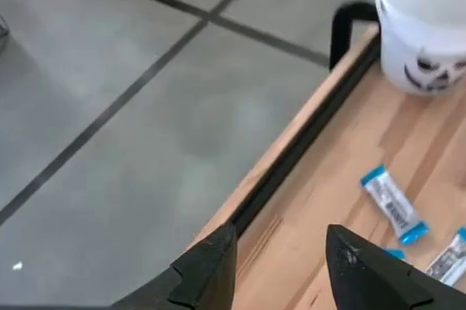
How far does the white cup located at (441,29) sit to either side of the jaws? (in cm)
18.4cm right
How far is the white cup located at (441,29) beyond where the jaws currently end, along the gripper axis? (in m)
0.283m
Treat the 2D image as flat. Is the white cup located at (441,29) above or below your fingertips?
above
